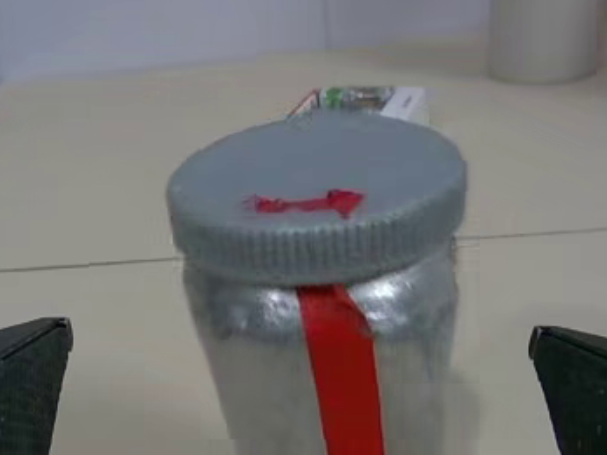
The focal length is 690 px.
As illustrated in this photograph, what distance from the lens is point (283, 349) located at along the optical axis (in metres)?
0.105

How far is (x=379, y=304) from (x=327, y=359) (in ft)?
0.038

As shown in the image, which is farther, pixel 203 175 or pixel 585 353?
pixel 203 175

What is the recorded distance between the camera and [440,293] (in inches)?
4.44

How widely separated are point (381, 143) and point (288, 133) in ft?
0.069

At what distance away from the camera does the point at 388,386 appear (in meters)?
0.109

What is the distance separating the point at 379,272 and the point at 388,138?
36 mm

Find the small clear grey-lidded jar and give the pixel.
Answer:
(332,403)

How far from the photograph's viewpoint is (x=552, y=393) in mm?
97

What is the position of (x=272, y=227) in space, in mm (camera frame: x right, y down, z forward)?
(-5, 0, 103)

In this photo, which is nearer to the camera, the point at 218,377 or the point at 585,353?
the point at 585,353

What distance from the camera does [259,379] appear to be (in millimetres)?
109

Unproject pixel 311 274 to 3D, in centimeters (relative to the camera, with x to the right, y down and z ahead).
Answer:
(0.1, 0.7, 10.3)

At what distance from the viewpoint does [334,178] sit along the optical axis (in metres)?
0.117

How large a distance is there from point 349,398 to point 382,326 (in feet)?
0.043

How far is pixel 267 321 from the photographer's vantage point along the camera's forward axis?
0.105m

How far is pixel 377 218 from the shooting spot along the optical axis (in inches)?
4.03
